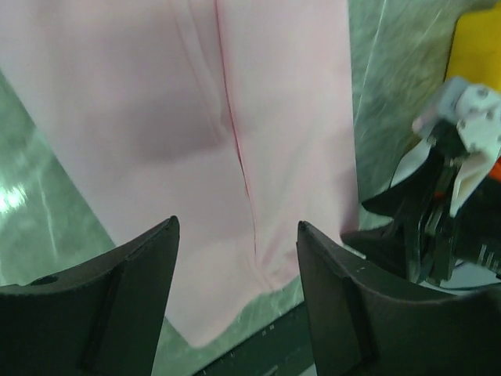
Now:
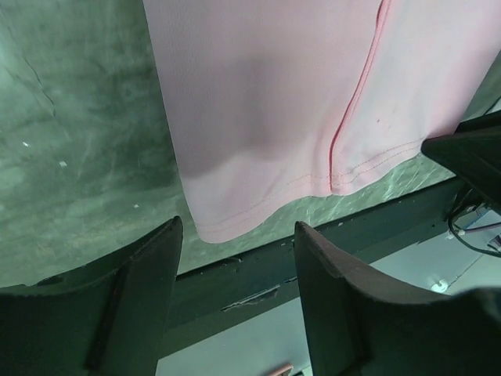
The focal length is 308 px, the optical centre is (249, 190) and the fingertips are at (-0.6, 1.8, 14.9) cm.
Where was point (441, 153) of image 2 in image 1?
[359, 245]
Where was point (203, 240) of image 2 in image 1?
[196, 346]
